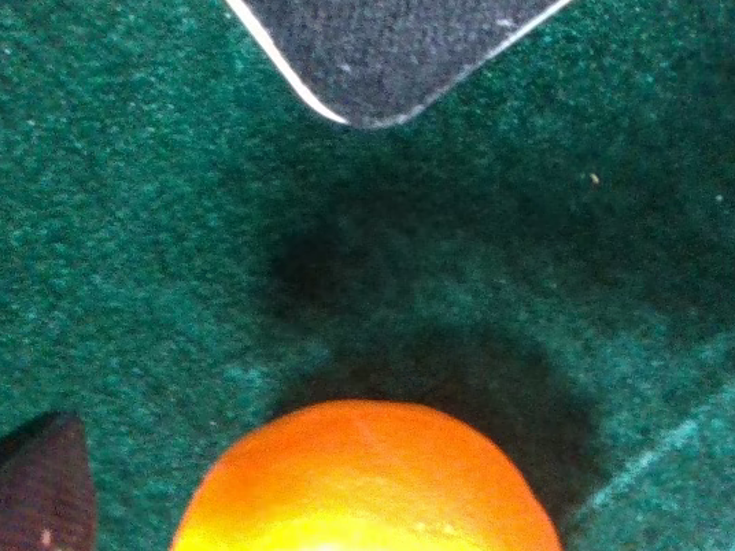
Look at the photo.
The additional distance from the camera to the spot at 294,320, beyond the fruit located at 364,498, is 0.036 meters.
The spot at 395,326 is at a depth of 0.172 meters.
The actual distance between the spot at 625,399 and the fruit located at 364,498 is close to 0.075 meters.
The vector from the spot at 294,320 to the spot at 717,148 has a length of 0.090 meters.
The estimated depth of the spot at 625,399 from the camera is 0.181 meters.
